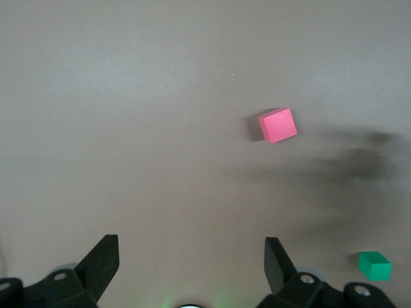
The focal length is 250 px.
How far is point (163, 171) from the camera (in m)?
0.618
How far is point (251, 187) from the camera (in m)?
0.626
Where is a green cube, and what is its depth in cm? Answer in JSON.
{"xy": [374, 265], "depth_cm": 61.6}
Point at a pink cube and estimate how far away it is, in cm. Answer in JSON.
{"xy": [278, 125], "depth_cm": 53.2}
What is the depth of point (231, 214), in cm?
64.2
